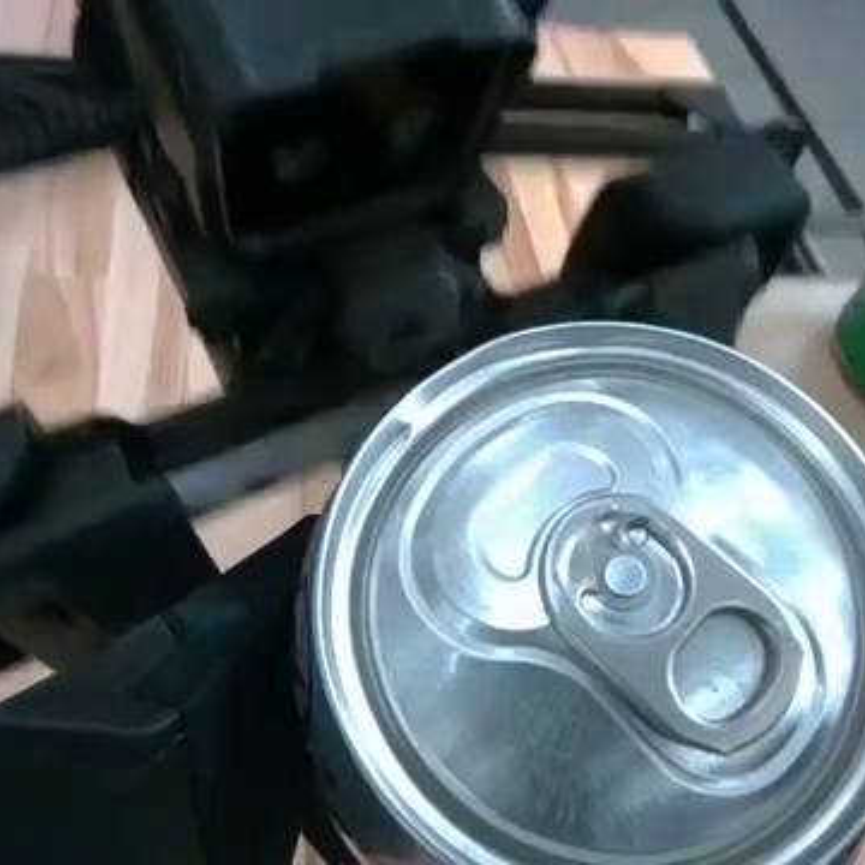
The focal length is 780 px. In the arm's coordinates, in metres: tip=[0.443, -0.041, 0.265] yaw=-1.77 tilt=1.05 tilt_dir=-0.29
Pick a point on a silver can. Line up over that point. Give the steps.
Silver can: at (616, 604)
Going straight down, the gripper lands at: (604, 557)
Offset right in the picture ~ -0.007 m
Offset up in the picture ~ -0.022 m
Picture right, in the arm's axes = (cos(yaw), sin(yaw)) = (cos(-1.77), sin(-1.77)) = (-0.198, -0.980)
Picture up, in the arm's axes = (-sin(yaw), cos(yaw)) = (0.980, -0.198)
Move = offset right * picture right + offset up * picture up = -0.007 * (-0.198, -0.980) + (-0.022) * (0.980, -0.198) = (-0.020, 0.011) m
Target = tip + move = (0.443, -0.041) + (-0.020, 0.011) = (0.423, -0.030) m
Length of the move = sqrt((-0.020)**2 + 0.011**2) = 0.023 m
Lined up before moving (within 0.02 m)? 0.023 >= 0.02, so no
